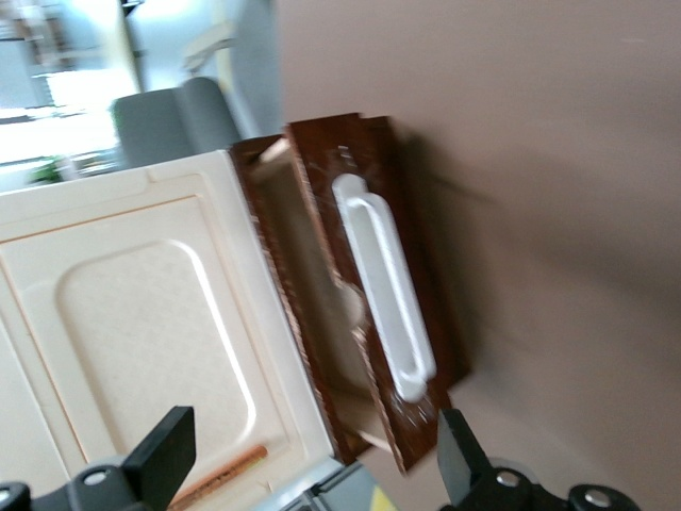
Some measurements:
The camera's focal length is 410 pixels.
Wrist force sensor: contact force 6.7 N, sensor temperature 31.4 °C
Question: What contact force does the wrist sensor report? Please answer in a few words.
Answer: 6.7 N

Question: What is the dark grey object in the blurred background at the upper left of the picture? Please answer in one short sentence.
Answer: It appears to be a grey chair.

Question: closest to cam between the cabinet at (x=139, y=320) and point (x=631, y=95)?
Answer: Point (x=631, y=95)

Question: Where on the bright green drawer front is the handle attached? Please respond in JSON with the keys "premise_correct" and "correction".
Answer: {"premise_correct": false, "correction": "The drawer front is dark brown, not bright green; the handle is attached along its outer face."}

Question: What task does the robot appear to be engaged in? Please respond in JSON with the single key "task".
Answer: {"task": "opening or closing a drawer"}

